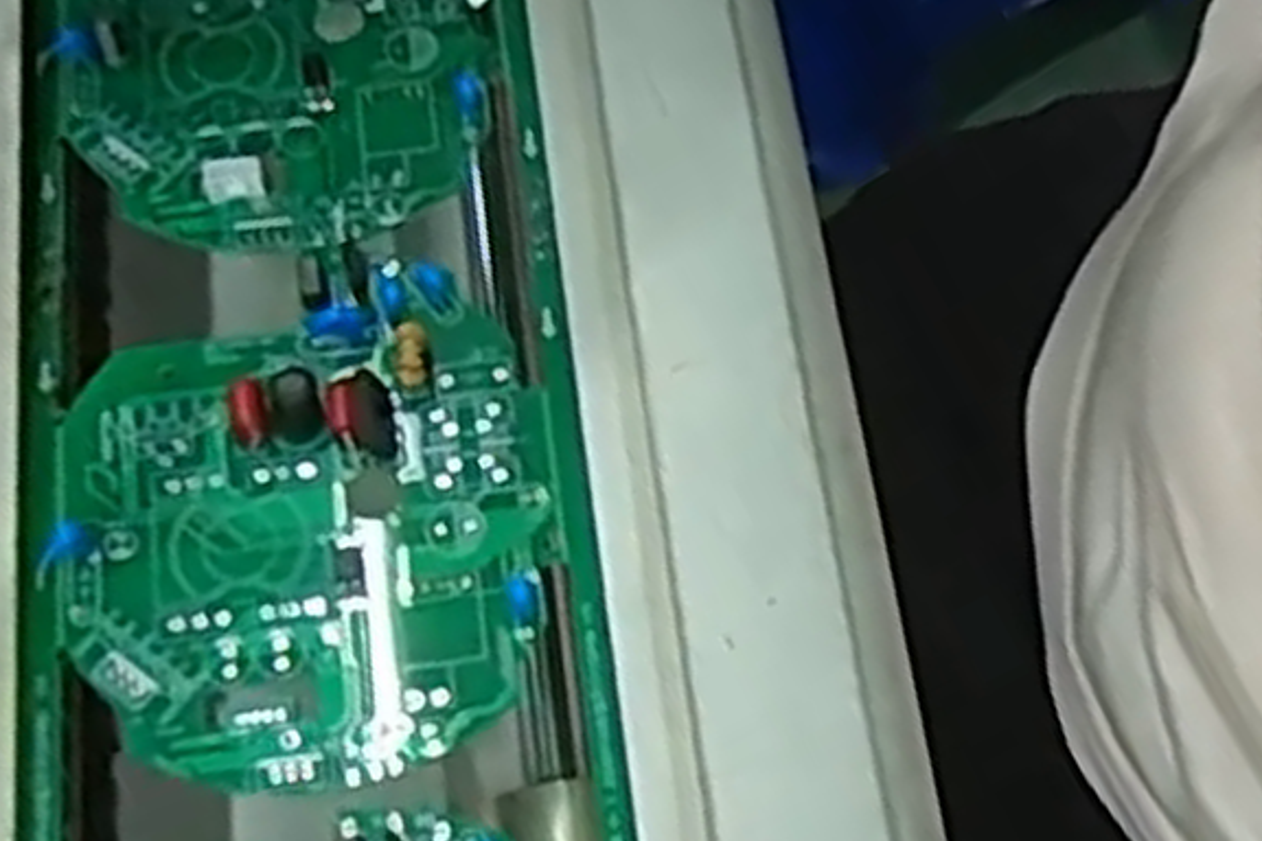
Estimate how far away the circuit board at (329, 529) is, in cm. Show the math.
Opposite edges: (381, 267), (381, 786)
Real size ≈ 9.0 cm
Apparent size = 786 - 267 = 519 px
Focal length ≈ 1660 px
Depth = focal length × real size / apparent size = 1660 × 9.0 / 519 = 28.8 cm
